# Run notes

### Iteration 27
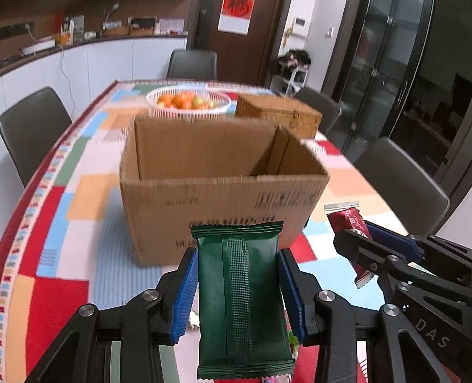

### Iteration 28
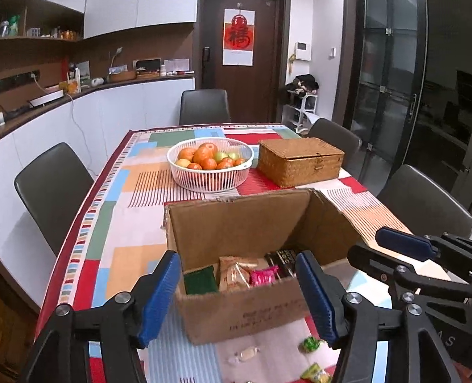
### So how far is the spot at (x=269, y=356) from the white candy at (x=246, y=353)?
about 35 mm

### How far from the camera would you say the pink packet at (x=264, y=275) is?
about 334 mm

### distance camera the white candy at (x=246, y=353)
about 247 mm

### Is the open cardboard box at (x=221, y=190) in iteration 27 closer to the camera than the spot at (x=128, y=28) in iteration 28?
yes

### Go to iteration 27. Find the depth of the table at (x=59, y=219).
about 297 mm

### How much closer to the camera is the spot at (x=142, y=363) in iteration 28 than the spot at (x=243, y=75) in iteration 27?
2135 mm

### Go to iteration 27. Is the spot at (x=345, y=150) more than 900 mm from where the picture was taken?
yes

